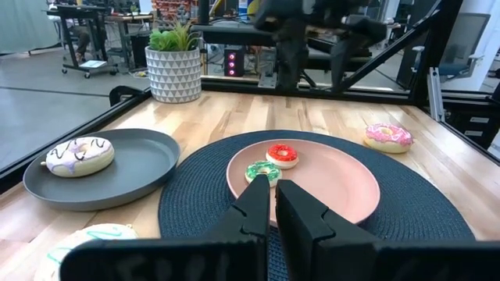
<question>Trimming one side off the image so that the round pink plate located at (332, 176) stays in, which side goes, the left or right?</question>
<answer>left</answer>
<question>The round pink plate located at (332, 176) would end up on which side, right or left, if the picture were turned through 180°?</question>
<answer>left</answer>
